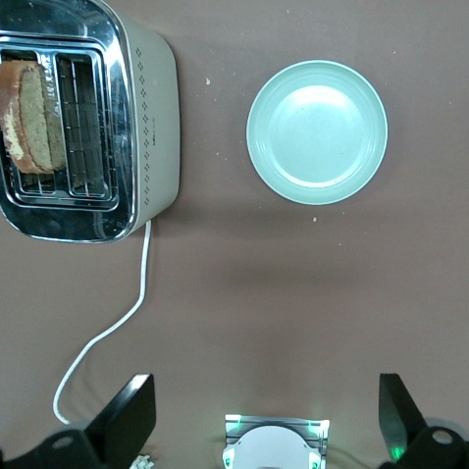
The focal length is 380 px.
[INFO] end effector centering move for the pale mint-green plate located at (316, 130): 4.4 centimeters to the right; 18.3 centimeters up
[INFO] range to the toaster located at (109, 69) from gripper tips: 34.7 centimeters
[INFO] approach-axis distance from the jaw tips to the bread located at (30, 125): 20.1 centimeters
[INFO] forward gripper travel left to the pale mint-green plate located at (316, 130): 40.6 centimeters
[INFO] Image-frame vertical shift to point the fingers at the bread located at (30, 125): up
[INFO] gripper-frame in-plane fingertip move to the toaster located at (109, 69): 16.9 centimeters to the left; 20.8 centimeters up
